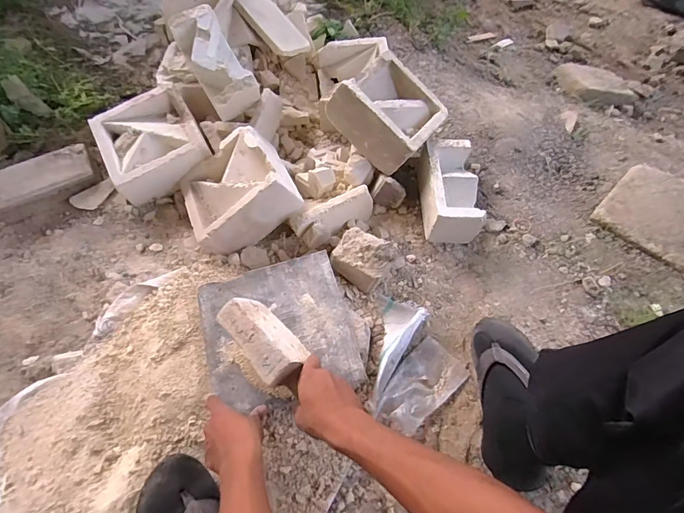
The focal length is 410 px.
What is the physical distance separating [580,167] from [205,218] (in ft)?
2.86

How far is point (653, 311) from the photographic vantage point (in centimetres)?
77.9

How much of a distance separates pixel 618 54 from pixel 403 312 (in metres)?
1.48

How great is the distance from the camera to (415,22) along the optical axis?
1.22 m

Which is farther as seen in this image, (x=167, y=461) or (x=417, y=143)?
(x=417, y=143)

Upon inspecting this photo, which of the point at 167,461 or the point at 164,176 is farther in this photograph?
the point at 164,176

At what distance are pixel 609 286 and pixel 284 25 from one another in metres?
0.97

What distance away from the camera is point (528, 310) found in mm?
787

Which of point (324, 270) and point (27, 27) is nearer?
point (324, 270)

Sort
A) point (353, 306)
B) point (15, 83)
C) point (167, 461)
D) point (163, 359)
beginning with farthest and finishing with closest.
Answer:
point (15, 83), point (353, 306), point (163, 359), point (167, 461)

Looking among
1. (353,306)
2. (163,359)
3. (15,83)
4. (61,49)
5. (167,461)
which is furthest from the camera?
(61,49)

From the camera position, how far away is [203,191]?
849 mm

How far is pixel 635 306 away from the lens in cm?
78.3

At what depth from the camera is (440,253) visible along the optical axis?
0.86 metres

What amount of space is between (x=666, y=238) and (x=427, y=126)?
1.704 feet

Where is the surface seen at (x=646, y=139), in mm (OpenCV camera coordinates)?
(772, -296, 1033)

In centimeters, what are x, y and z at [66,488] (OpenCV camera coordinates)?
(-40.5, 34.1, 59.9)

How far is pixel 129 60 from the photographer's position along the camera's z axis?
1.17 m

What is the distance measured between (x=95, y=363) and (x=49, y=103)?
26.22 inches

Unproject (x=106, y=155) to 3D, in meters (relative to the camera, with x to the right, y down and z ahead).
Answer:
(-0.492, -0.210, 0.852)

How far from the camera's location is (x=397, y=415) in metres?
0.68

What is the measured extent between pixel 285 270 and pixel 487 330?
1.264 feet

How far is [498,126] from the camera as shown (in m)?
0.99
